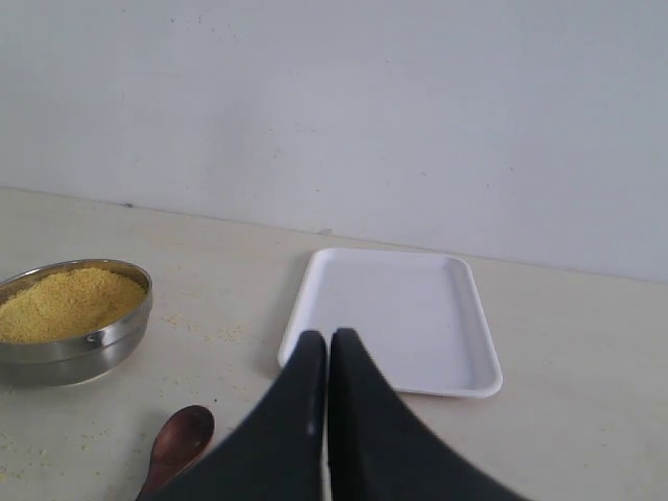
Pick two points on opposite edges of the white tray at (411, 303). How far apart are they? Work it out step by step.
True size ≈ 19.7 cm
Edge pixels: (293, 311), (487, 329)
Size in pixels = √((487 - 293)² + (329 - 311)²) = 195 px
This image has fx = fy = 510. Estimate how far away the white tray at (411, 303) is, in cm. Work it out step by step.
Depth = focal length · true size / size in pixels = 510 · 19.7 / 195 = 51.5 cm
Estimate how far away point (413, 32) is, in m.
0.593
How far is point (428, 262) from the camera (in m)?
0.658
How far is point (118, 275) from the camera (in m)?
0.501
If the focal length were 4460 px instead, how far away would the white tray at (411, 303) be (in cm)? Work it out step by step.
Depth = focal length · true size / size in pixels = 4460 · 19.7 / 195 = 450.6 cm
